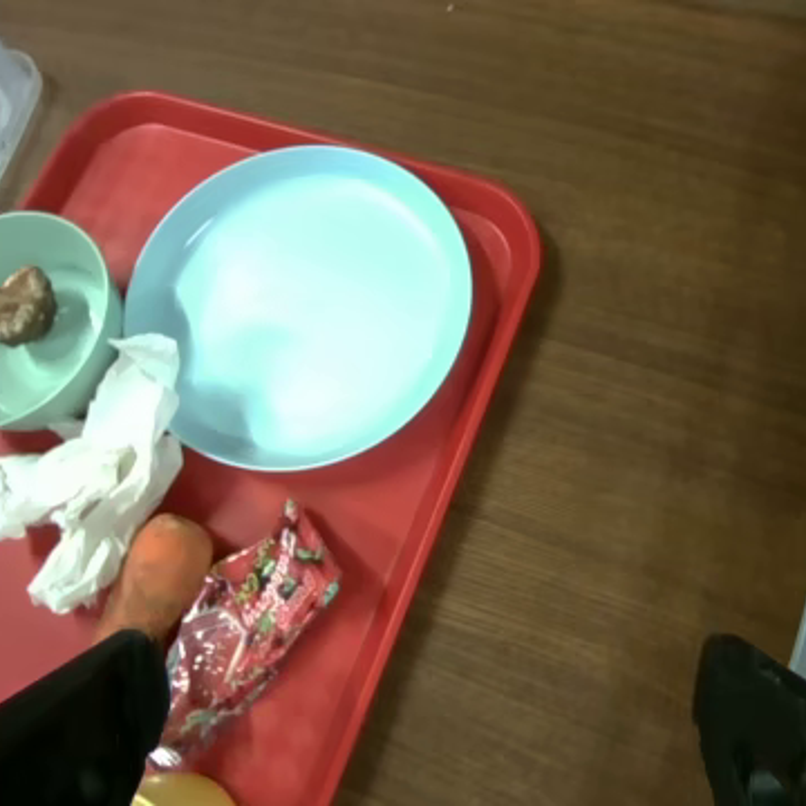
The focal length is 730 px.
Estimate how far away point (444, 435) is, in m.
0.365
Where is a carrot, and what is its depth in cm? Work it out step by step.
Location: (171, 551)
Edges: (122, 572), (192, 602)
Apparent size = √((192 − 122)² + (602 − 572)²) = 76 px
Real size ≈ 3.4 cm
Distance from the camera = focal length × real size / apparent size = 730 × 3.4 / 76 = 32.7 cm
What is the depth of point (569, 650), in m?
0.331
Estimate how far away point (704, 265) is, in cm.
38.3
